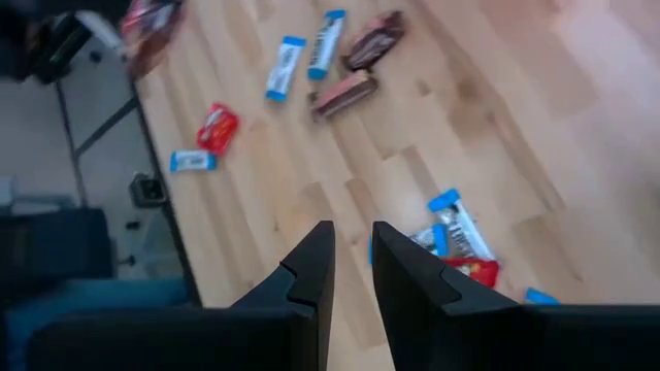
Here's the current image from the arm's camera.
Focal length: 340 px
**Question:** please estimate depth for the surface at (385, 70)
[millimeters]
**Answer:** 419 millimeters

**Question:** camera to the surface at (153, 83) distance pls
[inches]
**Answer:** 24.5 inches

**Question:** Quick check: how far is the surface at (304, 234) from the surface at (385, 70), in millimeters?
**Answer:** 237 millimeters

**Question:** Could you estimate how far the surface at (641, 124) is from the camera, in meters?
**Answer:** 0.304 meters

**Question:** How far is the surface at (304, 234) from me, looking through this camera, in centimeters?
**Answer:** 45.7 centimeters

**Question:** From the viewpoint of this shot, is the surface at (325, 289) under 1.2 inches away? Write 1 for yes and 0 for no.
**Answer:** 0

